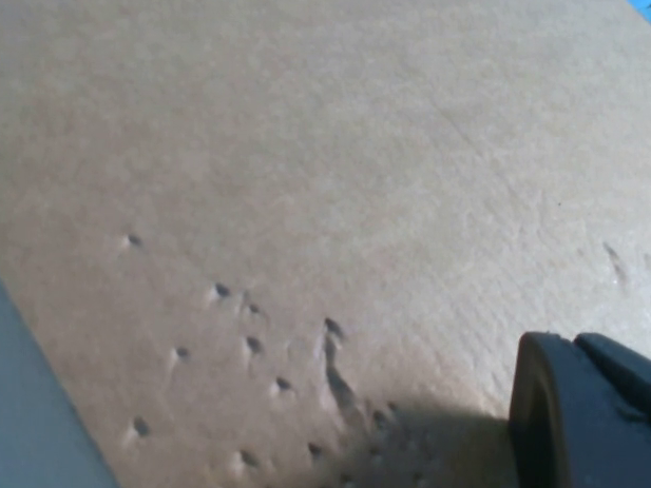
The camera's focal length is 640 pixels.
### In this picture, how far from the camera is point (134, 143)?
About 14.3 centimetres

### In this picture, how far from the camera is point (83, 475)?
About 10.1 centimetres

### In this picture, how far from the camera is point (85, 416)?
About 10.6 centimetres

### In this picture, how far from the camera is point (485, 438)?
About 13.8 centimetres

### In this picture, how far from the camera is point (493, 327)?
About 15.8 centimetres

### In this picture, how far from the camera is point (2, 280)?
About 11.3 centimetres

